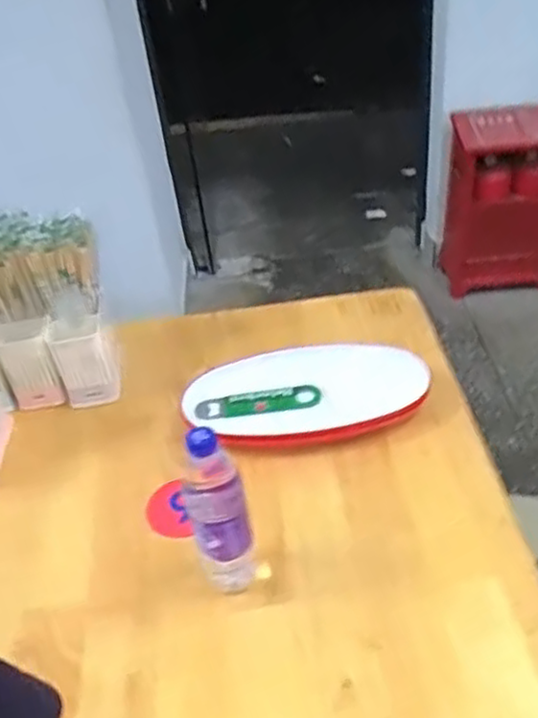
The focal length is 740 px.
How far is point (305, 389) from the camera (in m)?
1.007
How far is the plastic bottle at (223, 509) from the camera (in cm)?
78.4
